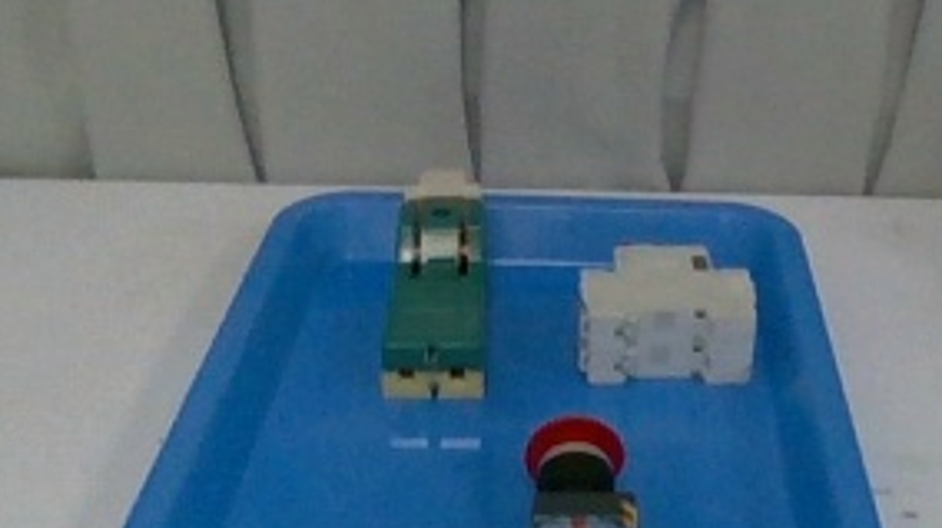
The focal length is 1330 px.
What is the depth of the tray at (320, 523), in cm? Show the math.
Real size ≈ 26.5 cm
Edges: (174, 427), (857, 445)
Size in pixels = sqrt((857 - 174)^2 + (445 - 427)^2) = 683 px
Distance = focal length * real size / size in pixels = 1330 * 26.5 / 683 = 51.6 cm
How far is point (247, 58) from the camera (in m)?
0.73
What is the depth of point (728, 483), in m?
0.54
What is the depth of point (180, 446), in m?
0.50
